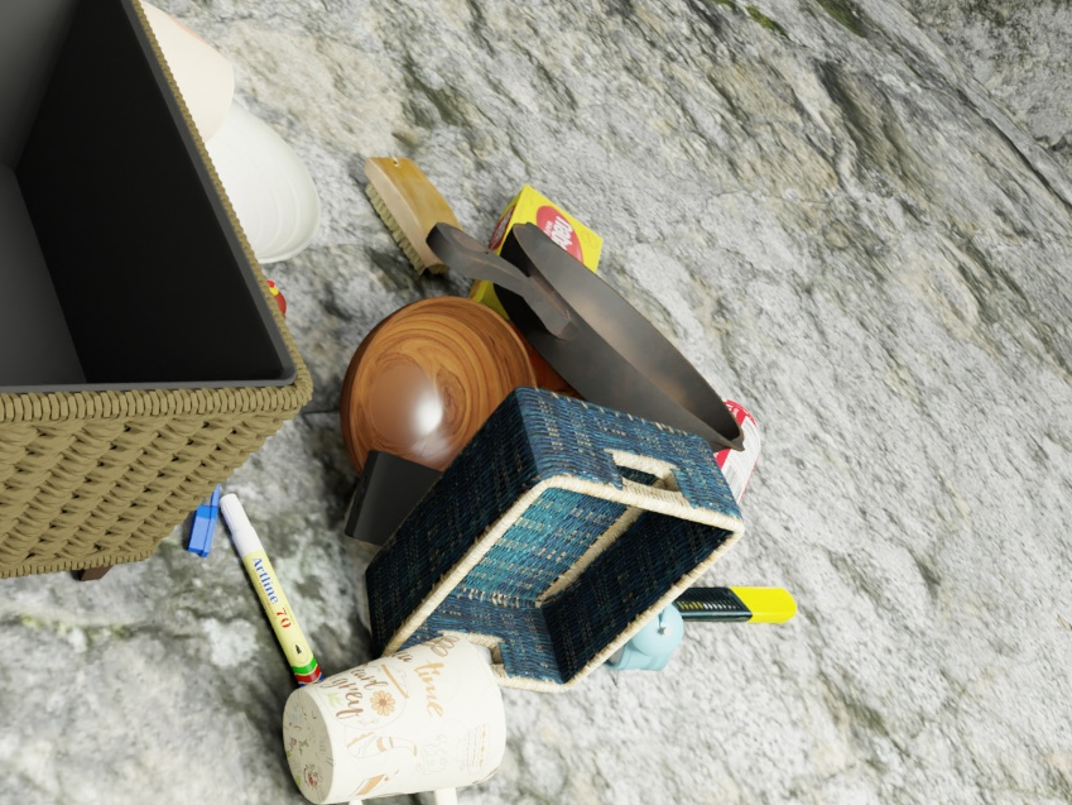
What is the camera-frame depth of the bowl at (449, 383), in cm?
78.1
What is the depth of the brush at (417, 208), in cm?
96.4
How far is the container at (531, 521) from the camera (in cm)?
67.8
